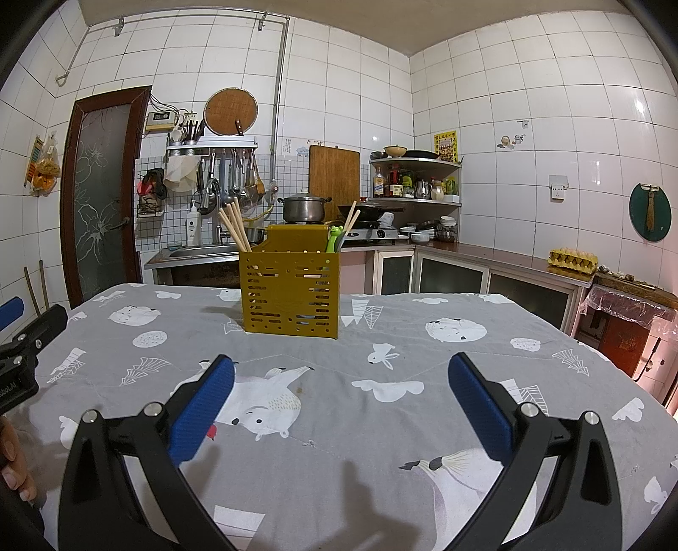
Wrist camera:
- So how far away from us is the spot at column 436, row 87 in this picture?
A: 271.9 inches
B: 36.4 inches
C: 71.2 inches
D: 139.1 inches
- C
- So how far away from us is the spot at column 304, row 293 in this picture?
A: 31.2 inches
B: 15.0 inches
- B
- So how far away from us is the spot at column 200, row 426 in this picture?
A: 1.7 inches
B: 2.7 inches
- B
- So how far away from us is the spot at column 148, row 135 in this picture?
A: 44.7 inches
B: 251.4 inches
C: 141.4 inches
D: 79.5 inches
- A
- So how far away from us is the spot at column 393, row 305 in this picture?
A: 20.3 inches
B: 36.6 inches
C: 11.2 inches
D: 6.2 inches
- A
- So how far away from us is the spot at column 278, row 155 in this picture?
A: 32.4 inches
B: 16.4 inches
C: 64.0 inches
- C
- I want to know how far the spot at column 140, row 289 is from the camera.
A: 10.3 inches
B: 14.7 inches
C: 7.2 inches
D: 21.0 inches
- D
